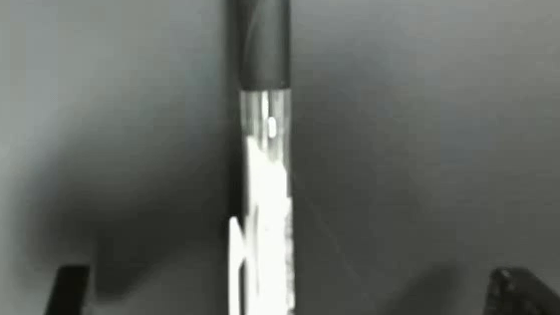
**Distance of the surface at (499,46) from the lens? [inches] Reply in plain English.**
7.0 inches or so.

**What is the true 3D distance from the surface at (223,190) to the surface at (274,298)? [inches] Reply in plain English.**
Straight line: 1.1 inches.

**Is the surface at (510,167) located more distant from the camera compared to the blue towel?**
I don't see the blue towel anywhere in the frame.

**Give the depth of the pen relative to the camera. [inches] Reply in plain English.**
Roughly 6.3 inches.

